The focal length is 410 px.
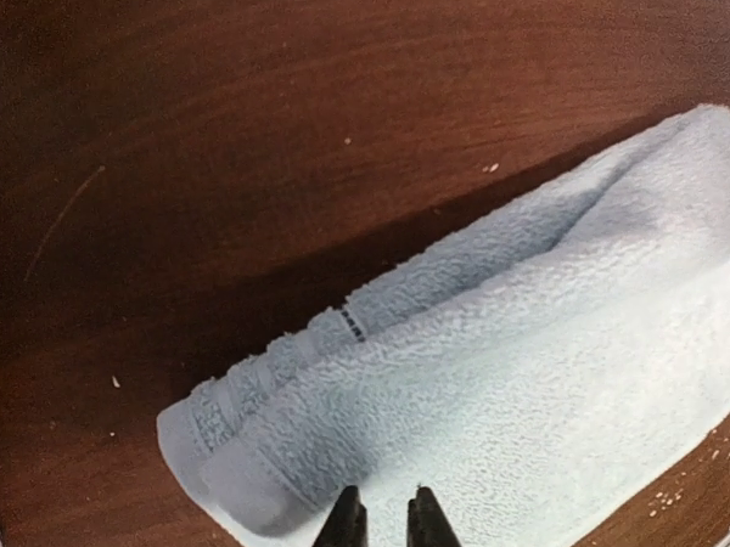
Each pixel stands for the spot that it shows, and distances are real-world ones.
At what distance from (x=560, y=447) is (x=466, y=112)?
13.7cm

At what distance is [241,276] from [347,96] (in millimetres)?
73

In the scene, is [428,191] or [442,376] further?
[428,191]

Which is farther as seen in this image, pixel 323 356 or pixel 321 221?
pixel 321 221

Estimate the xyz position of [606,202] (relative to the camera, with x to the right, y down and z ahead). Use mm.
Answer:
(89, -27, 133)

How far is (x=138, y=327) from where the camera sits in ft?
0.423

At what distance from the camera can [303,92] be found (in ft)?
0.442

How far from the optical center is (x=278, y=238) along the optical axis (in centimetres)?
13.5

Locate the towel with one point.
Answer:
(506, 392)

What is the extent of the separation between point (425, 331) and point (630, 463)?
0.136 m

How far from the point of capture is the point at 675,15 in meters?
0.161

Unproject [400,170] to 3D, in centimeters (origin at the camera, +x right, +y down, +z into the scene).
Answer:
(1.2, -3.6, 14.1)

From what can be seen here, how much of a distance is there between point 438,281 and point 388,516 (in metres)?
0.084

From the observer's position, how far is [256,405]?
0.109 m

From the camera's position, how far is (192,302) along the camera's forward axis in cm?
13.2

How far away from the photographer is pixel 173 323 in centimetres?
13.1

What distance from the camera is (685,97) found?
16.2 cm
